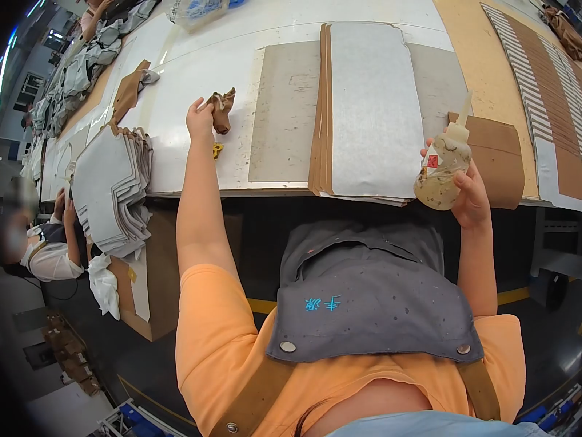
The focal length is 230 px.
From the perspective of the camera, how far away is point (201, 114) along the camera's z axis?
0.384 m

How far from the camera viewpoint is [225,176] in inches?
18.40

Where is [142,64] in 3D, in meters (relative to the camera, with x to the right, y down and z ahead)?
(-0.553, -0.543, 0.529)

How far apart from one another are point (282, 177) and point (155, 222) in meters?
0.408

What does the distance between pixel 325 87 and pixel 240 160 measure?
0.235m

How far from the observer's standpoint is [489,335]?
168 mm

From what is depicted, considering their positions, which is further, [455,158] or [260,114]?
[260,114]

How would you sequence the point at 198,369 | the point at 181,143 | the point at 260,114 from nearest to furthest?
the point at 198,369
the point at 260,114
the point at 181,143

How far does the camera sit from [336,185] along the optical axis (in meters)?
0.386

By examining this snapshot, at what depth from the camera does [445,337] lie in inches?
6.56

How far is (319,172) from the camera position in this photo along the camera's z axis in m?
0.392

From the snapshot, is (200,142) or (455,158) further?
(200,142)

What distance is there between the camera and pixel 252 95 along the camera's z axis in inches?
17.76

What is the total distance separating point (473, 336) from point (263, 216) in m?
1.669

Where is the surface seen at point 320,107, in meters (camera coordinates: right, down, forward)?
(0.055, -0.216, 0.399)

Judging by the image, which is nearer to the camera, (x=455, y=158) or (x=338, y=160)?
(x=455, y=158)

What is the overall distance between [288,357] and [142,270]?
60.9 cm

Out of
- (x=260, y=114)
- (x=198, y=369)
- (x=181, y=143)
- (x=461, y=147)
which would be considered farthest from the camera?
(x=181, y=143)

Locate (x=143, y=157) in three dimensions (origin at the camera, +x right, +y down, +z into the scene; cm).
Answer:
(-38.7, -15.2, 47.5)

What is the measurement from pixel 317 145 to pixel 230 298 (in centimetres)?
30.2

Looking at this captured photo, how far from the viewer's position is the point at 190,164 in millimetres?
358

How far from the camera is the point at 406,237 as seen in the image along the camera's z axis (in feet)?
1.466

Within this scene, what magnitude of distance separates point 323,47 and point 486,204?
0.453 m
